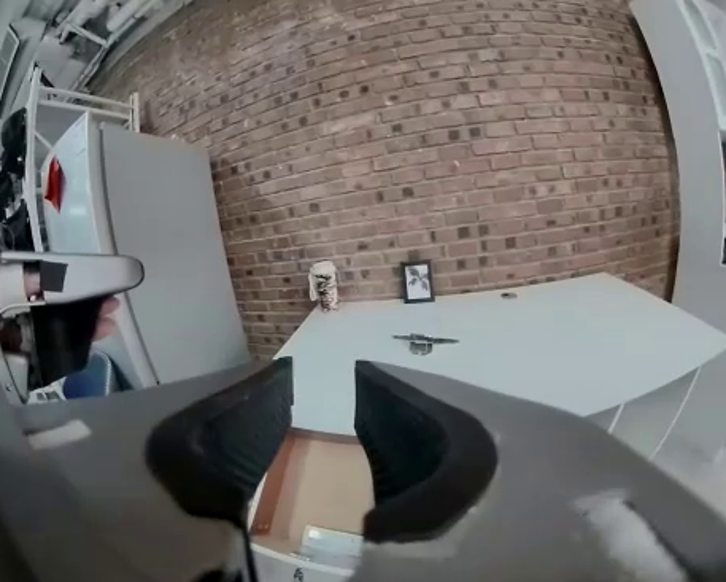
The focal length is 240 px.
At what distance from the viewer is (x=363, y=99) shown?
27.09 inches

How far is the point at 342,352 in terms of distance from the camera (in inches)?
25.45

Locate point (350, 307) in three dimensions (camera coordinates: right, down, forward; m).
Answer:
(-0.047, 0.064, 0.916)

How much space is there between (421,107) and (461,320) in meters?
0.71

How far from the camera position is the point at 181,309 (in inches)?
26.91

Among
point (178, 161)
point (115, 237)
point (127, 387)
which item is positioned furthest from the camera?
point (178, 161)

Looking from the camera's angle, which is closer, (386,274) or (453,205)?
(453,205)

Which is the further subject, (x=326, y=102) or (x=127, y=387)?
(x=326, y=102)

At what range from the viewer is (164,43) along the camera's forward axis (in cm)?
59.1

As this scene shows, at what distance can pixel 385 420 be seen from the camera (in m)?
0.09

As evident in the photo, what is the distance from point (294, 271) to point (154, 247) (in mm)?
535

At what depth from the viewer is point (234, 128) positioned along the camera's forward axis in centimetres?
76.5

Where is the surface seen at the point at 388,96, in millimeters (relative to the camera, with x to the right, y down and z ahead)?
(114, -668, 676)

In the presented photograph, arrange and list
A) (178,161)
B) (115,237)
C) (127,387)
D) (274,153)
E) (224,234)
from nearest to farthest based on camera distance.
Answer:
(115,237) < (127,387) < (178,161) < (274,153) < (224,234)

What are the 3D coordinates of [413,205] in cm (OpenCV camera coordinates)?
(18.6, -29.4, 81.3)

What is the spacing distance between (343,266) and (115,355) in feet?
2.78

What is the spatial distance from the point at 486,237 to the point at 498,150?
30.8 cm

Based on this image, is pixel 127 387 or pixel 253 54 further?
pixel 253 54

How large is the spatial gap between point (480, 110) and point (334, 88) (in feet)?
1.75

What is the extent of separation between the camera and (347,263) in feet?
3.02

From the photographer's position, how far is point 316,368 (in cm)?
58.5

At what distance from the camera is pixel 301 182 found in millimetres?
826

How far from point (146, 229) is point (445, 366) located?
0.90m
